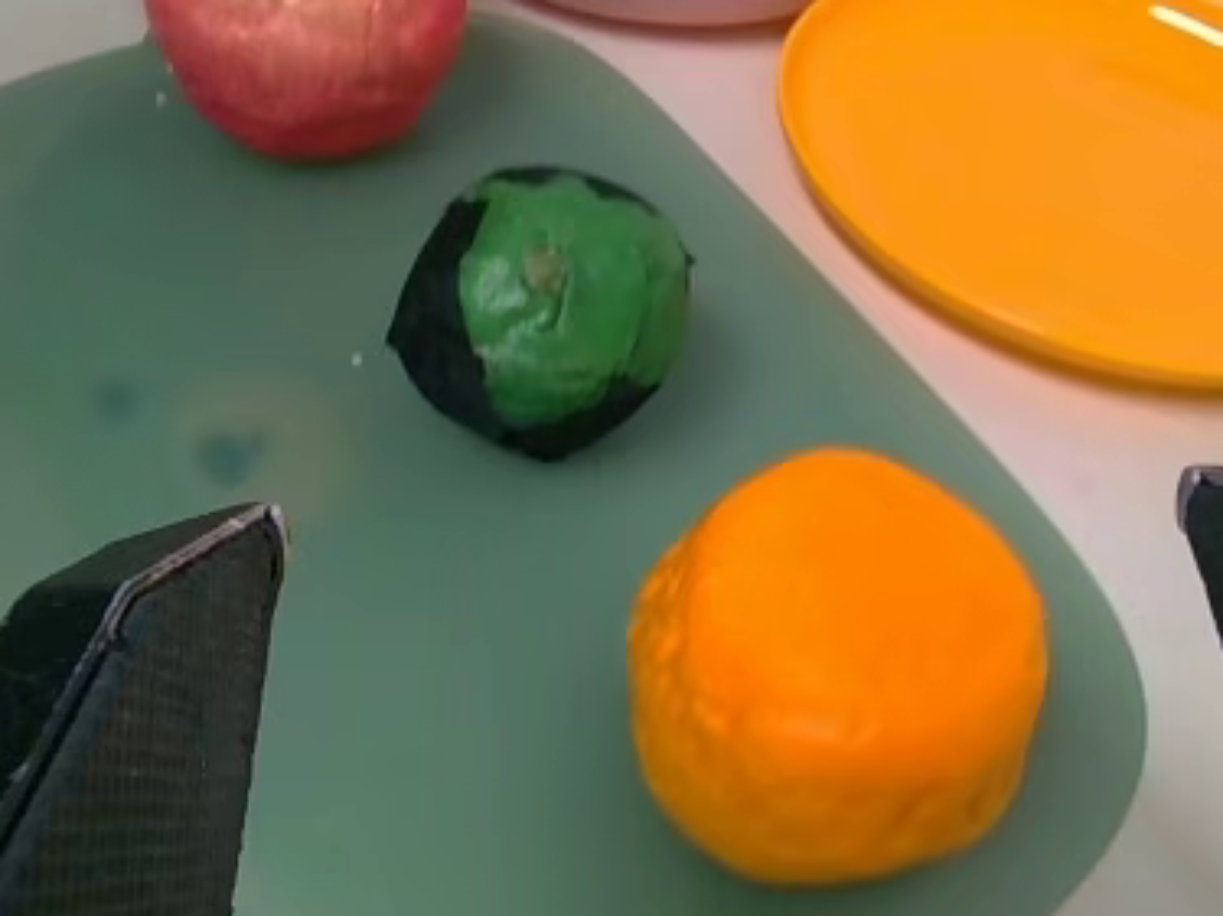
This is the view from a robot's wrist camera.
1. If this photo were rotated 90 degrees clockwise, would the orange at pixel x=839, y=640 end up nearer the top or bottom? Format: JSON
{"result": "bottom"}
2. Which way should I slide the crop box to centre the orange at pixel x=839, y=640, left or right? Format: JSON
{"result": "right"}
